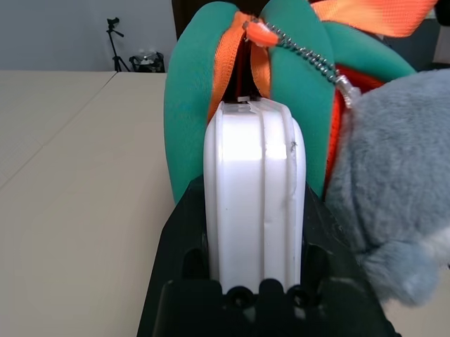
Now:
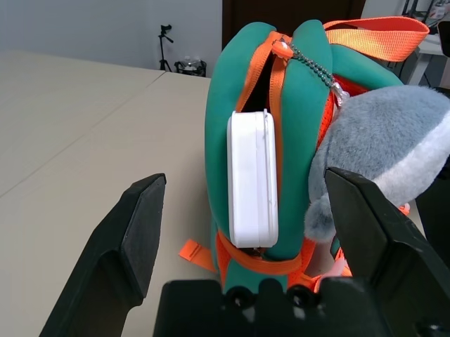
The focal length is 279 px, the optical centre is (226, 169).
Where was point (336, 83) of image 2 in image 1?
[342, 77]
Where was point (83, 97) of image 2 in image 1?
[24, 113]
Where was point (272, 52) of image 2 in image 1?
[244, 39]
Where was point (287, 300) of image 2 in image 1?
on the gripper
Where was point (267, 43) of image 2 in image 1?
[234, 28]
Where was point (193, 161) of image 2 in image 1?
[162, 173]
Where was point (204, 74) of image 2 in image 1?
[162, 68]
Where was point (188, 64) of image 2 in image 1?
[144, 58]
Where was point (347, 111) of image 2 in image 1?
[370, 120]
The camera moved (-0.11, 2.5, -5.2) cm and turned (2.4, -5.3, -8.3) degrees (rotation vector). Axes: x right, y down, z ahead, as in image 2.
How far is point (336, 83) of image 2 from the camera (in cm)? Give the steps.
Same point in image 1: (342, 77)
Lens distortion: small
Without the rotation = (342, 77) rotated by (-2.4, 5.3, 8.3) degrees = (384, 106)
Parallax in x = 384 - 336 = 48 px
Pixels from centre = 384 - 226 = 158 px
Depth = (focal length × move right - pixels from centre × move ahead) / parallax = (279 × (-0.11) - 158 × (-5.2)) / 48 = (-30.69 - (-821.6)) / 48 = 790.91 / 48 = 16.5 cm
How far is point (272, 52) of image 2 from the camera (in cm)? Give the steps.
Same point in image 1: (244, 39)
Lens distortion: small
Without the rotation = (244, 39) rotated by (-2.4, 5.3, 8.3) degrees = (287, 57)
Parallax in x = 287 - 272 = 15 px
Pixels from centre = 287 - 226 = 61 px
Depth = (focal length × move right - pixels from centre × move ahead) / parallax = (279 × (-0.11) - 61 × (-5.2)) / 15 = (-30.69 - (-317.2)) / 15 = 286.51 / 15 = 19.1 cm
